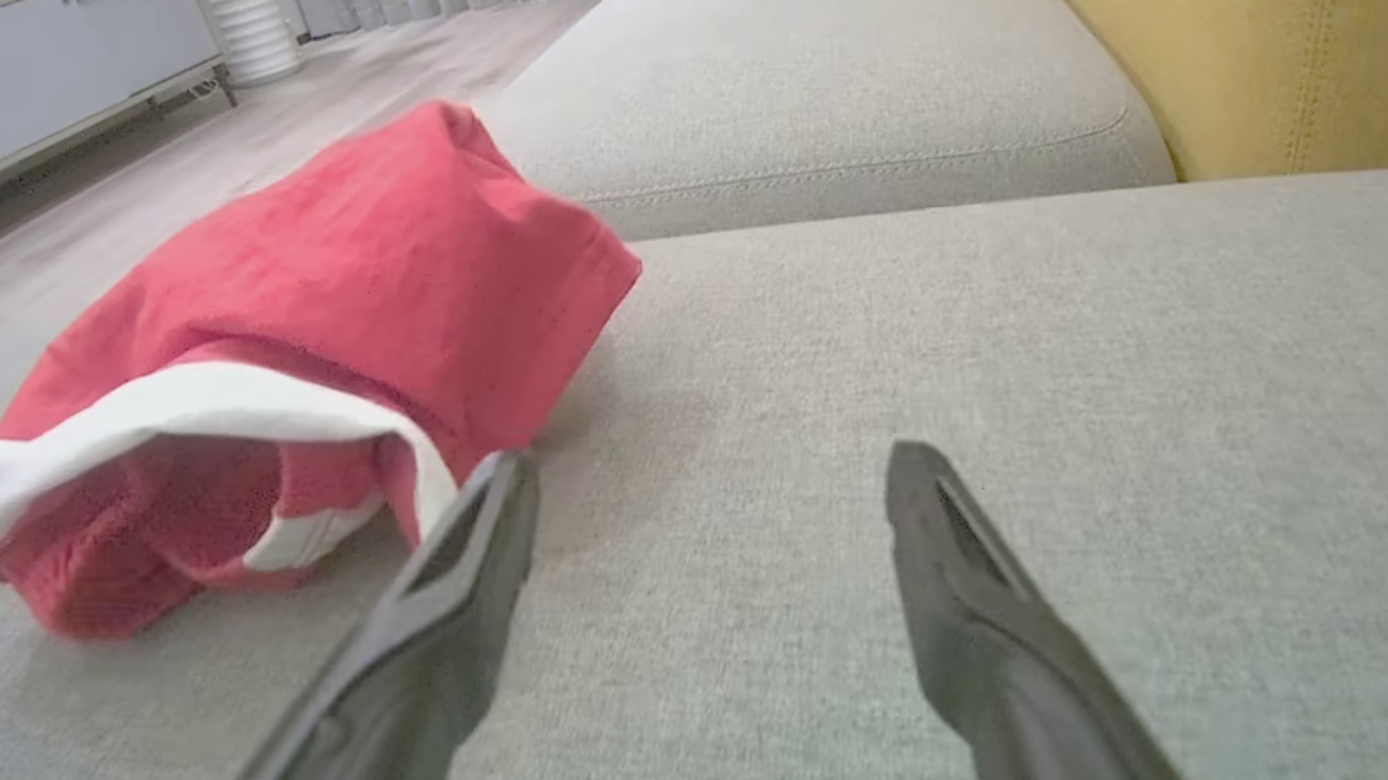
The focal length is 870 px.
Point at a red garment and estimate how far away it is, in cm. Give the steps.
Pixel: (340, 340)
Endpoints: (36, 614), (527, 184)
Size in the image = √((527 − 36)² + (614 − 184)²) = 653 px
Physical size ≈ 16.4 cm
Depth = focal length × physical size ÷ size in the image = 870 × 16.4 ÷ 653 = 21.8 cm
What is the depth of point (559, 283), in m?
0.243
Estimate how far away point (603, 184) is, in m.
0.590
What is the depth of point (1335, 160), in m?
0.452
